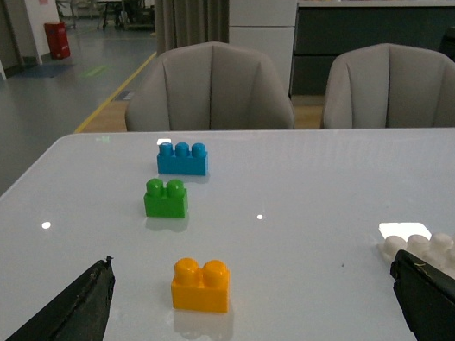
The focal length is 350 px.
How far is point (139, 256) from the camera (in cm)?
48.3
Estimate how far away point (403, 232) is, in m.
0.515
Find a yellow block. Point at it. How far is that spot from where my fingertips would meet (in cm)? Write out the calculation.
Where the fingertips would meet: pixel (242, 254), depth ≈ 10.2 cm
Yellow block: pixel (199, 284), depth ≈ 37.9 cm
Ahead = object depth - fingertip depth = 37.9 - 10.2 = 27.7 cm
Right of the fingertips ≈ -2.3 cm
Down from the fingertips ≈ 9.1 cm
Total distance = √(ahead² + right² + down²) = √(27.7² + (-2.3)² + 9.1²) = 29.2 cm
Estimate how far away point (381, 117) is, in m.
1.069
